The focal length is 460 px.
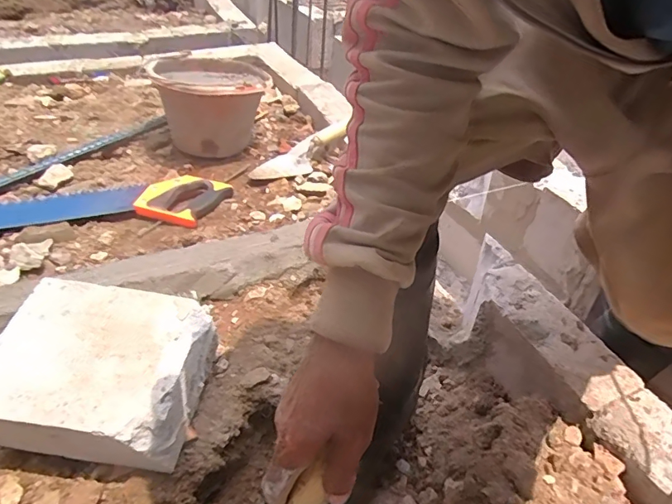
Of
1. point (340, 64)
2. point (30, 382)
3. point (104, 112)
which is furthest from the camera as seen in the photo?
point (340, 64)

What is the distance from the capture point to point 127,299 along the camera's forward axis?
21.12 inches

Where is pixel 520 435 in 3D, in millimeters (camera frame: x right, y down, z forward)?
(224, 223, 565)

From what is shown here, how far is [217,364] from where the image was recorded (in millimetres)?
622

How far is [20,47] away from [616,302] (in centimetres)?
195.9

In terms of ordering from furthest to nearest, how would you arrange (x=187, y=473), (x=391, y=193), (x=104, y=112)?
(x=104, y=112) > (x=187, y=473) > (x=391, y=193)

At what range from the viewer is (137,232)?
32.94 inches

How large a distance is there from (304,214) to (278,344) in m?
0.307

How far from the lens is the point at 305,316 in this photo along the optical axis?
0.720 metres

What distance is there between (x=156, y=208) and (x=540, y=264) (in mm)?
794

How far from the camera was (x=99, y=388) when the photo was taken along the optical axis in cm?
46.4

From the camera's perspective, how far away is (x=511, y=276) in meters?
0.731

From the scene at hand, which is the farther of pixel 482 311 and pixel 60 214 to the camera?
pixel 60 214

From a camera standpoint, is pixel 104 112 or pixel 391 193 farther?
pixel 104 112

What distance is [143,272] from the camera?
0.701m

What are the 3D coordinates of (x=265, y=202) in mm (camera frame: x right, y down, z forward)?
(-140, -98, 914)

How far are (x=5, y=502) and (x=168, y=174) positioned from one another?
0.646m

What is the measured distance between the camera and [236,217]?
0.872 meters

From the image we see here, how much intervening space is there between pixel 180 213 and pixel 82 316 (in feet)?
1.184

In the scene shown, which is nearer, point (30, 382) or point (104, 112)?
point (30, 382)

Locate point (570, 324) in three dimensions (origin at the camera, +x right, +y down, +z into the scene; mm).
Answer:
(337, 105, 667)

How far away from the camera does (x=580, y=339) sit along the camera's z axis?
2.118 feet

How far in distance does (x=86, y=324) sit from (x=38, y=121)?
33.24 inches
